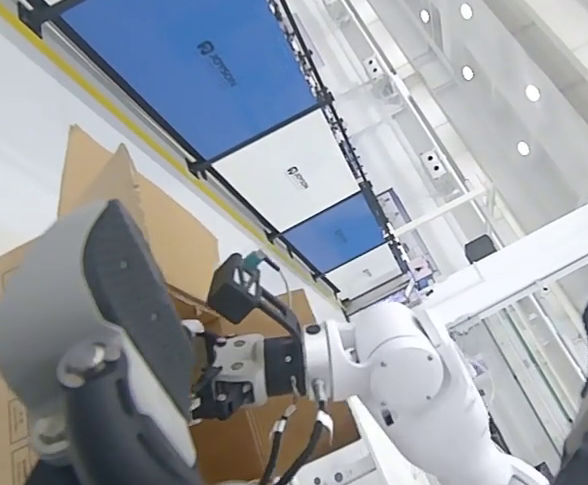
Q: From this vantage point, how far off is the point at column 354, row 285?
A: 6.50 m
Q: For my depth test, please say which of the point at column 346, row 157 and the point at column 269, row 19 is the farther object.
A: The point at column 346, row 157
Q: How far is the point at column 543, row 397 from me, looking through this camera?
A: 6.95 m
